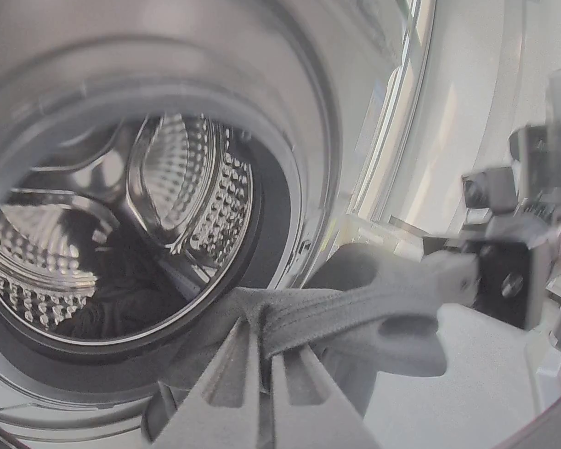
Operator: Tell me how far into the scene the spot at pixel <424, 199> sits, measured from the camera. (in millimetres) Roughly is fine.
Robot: 2107 mm
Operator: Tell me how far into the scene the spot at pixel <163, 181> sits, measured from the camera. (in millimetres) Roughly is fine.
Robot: 440 mm
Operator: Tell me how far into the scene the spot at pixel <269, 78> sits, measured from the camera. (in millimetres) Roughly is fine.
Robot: 154 mm
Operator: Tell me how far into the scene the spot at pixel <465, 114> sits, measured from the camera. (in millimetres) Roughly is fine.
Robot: 1682 mm
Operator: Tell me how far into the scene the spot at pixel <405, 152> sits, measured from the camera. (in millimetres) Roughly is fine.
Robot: 2057 mm
